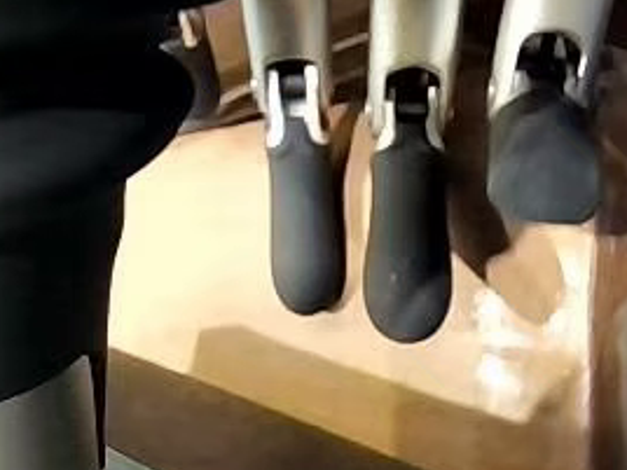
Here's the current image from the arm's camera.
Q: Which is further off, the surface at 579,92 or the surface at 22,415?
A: surface at 579,92
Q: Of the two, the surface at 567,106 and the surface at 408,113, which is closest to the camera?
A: surface at 567,106
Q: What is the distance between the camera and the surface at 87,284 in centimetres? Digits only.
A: 9.2
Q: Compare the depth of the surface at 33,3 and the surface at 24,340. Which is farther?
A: surface at 24,340
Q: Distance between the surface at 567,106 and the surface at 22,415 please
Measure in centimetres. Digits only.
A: 10.2
